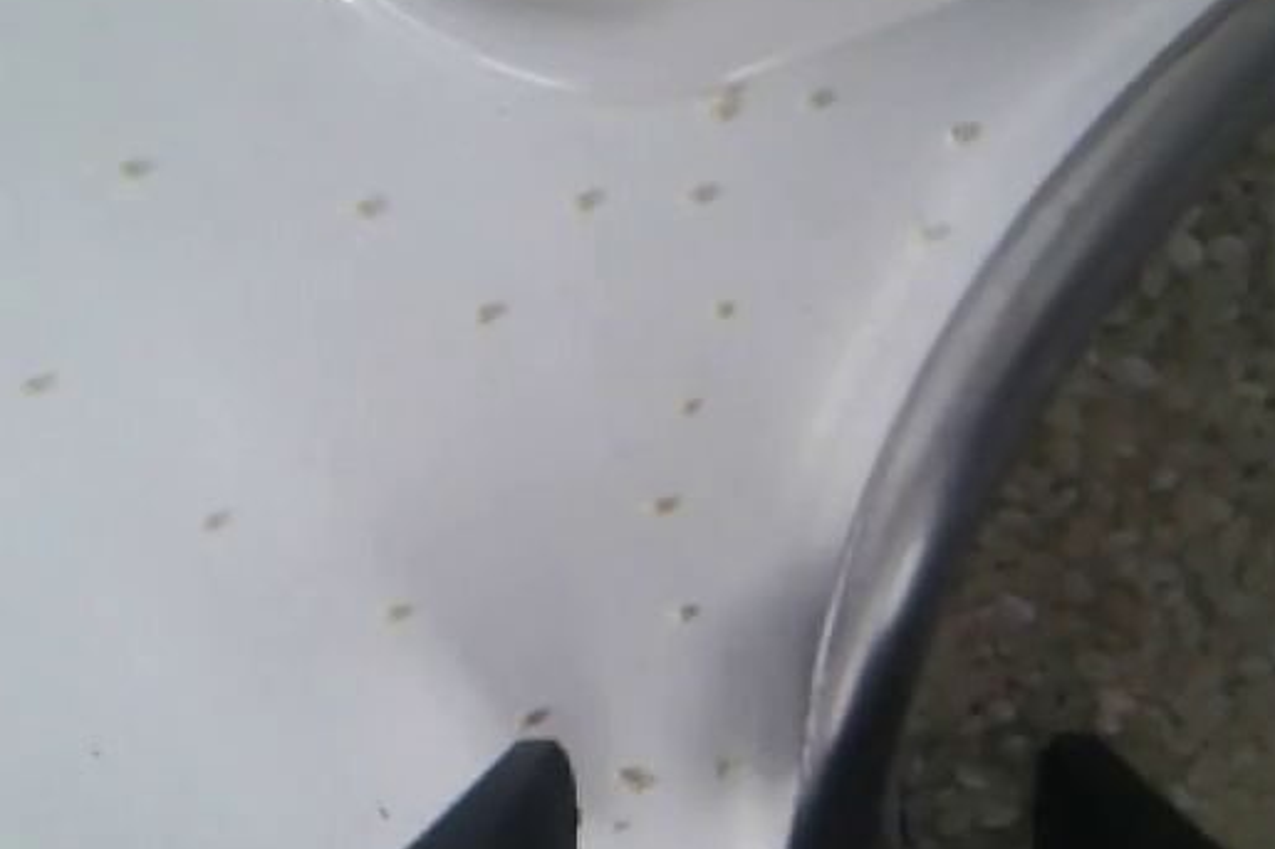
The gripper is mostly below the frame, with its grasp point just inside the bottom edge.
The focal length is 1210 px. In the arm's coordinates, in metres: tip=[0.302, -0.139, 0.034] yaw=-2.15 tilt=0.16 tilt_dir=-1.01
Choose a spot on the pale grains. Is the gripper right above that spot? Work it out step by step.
Pale grains: at (1239, 459)
Where the gripper would land: (795, 766)
Offset right in the image ≈ 0.041 m
Offset up in the image ≈ 0.036 m
Image right, in the arm's axes = (cos(yaw), sin(yaw)) = (cos(-2.15), sin(-2.15)) = (-0.547, -0.837)
Image up, in the arm's axes = (-sin(yaw), cos(yaw)) = (0.837, -0.547)
Move = offset right × image right + offset up × image up = 0.041 × (-0.547, -0.837) + 0.036 × (0.837, -0.547) = (0.008, -0.054) m
Target = tip + move = (0.302, -0.139) + (0.008, -0.054) = (0.310, -0.193) m
Length of the move = √(0.008² + (-0.054)²) = 0.055 m
Lined up (within 0.02 m)? 0.055 ≥ 0.02, so no
